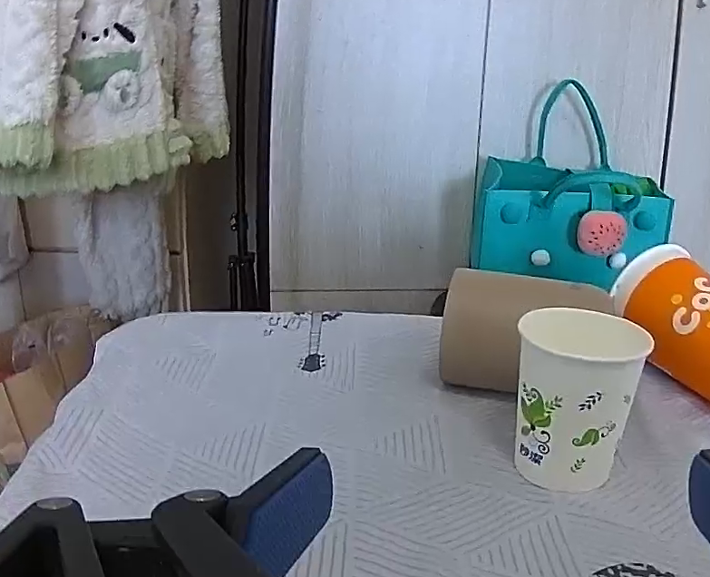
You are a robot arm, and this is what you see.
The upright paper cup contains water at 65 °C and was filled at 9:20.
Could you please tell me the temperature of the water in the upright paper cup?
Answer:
The water in the upright paper cup is at 65 °C.
How far does the camera sit from pixel (468, 369), in m?
Answer:
0.408
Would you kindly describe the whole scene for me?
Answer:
A table covered with a patterned white cloth holds an upright paper cup with leaf designs, a brown cylinder on its side and a tipped orange cup with white lettering. Behind it are a teal bag and pale wood-grain panels, with fluffy white and green clothing hanging on the left. Parts of a black gripper with blue pads show at the bottom of the view.
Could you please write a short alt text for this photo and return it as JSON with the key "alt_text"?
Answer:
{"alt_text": "A paper cup with green leaf designs, a brown cylinder and an orange cup on a patterned white cloth, with a teal bag behind them."}
Which of the teal bag @ (573, 218) and pixel (117, 376) is at the greater distance from the camera?
Answer:
teal bag @ (573, 218)
Depth-wise, pixel (236, 346) or the pale wood-grain wardrobe @ (550, 41): which comes first?
Answer:
pixel (236, 346)
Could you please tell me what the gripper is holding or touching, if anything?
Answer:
The gripper isn't holding or touching anything.
Does pixel (606, 192) lie farther from the camera than pixel (77, 79)? Answer yes or no.
Answer:
Yes
